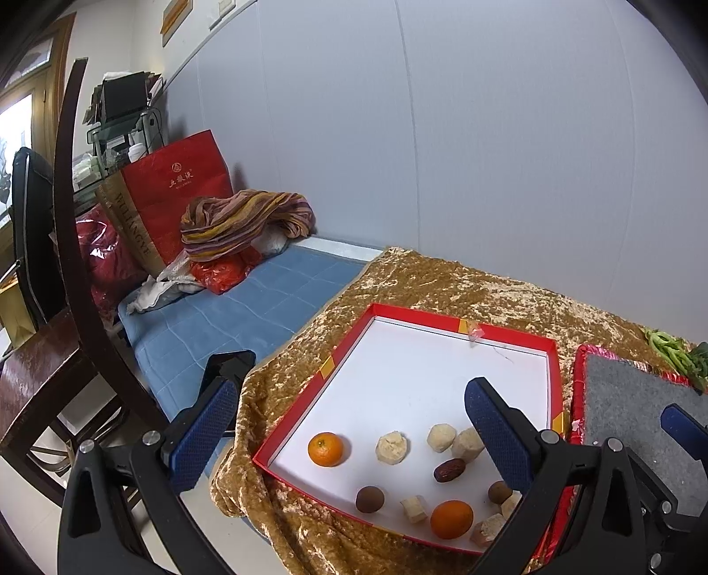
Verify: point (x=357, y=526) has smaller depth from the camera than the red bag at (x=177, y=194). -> Yes
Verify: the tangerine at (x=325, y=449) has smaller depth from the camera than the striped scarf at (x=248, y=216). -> Yes
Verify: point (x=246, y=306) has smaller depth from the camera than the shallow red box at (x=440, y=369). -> No
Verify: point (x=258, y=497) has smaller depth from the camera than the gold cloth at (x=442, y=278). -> Yes
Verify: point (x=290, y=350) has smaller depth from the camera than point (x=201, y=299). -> Yes
